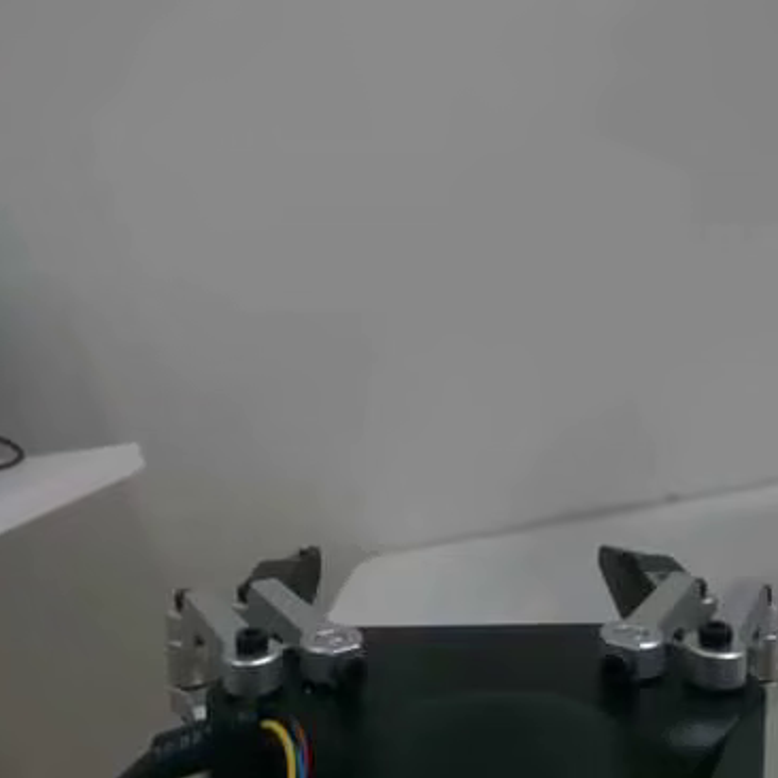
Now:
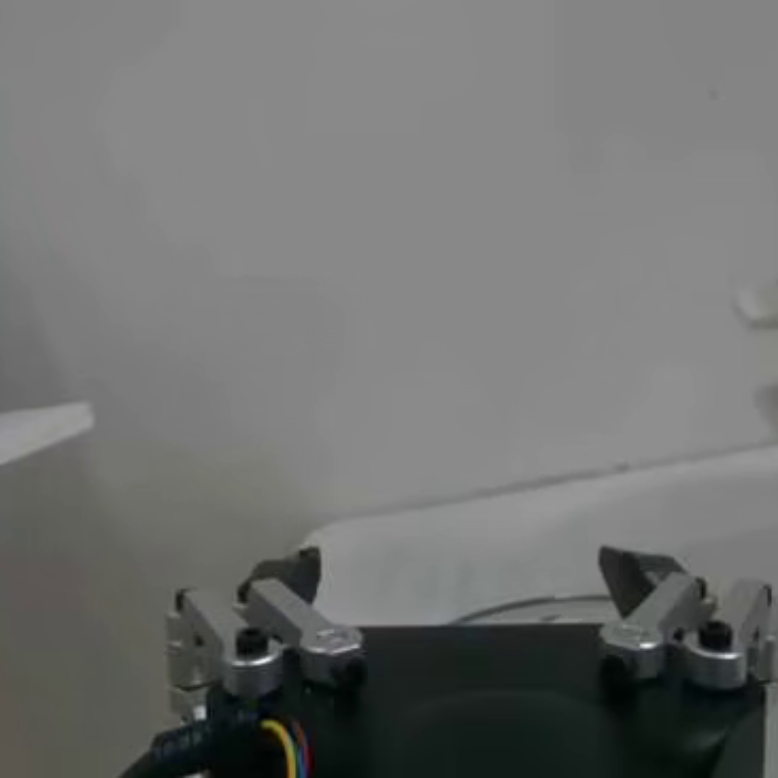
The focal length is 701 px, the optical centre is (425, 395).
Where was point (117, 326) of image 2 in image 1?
[163, 362]
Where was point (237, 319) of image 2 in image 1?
[280, 353]
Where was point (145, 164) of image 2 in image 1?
[189, 203]
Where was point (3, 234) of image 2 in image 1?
[53, 275]
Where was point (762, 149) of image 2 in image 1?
out of view
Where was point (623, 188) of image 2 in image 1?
[668, 212]
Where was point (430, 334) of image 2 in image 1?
[473, 364]
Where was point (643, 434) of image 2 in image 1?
[693, 462]
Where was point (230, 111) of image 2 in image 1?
[271, 149]
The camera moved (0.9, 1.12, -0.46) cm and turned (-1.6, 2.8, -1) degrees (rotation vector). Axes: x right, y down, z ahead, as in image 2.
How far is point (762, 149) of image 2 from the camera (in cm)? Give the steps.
Match in image 1: out of view, so can't triangulate
Depth by eye ≈ 61.2 cm
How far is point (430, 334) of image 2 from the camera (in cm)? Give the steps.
Match in image 1: (473, 364)
Lens distortion: small
Corrected for the turn = (473, 364) rotated by (1.6, -2.8, 1) degrees = (439, 345)
Disparity in y = 345 − 334 = 11 px
Pixels from centre = 345 − 395 = -50 px
Depth = (focal length × move down − pixels from centre × move ahead) ÷ disparity = (701 × 1.12 − (-50) × (-0.46)) ÷ 11 = (785.12 − 23) ÷ 11 = 762.12 ÷ 11 = 69.3 cm
